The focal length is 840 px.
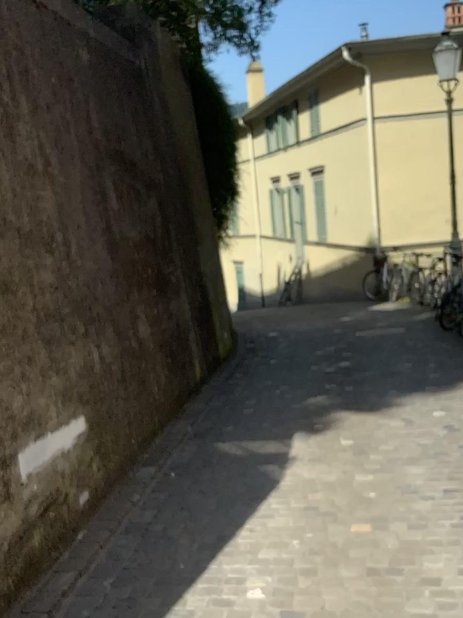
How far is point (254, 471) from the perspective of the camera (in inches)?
193

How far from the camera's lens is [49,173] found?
4.62 metres

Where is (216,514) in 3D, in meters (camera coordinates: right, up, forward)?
(-0.08, -1.04, 4.22)

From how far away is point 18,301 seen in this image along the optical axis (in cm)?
381

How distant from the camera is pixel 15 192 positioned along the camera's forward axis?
3.99m

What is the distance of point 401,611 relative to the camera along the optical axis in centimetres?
298

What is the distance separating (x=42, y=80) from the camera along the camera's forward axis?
4.83 metres

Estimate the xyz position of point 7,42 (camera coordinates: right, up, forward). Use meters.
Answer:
(-1.15, 1.37, 4.34)

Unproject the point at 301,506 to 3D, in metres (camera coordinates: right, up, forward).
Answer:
(0.36, -1.01, 4.22)

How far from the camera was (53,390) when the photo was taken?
4.11 m

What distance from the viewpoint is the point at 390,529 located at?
381 cm

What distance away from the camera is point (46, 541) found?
3.64m
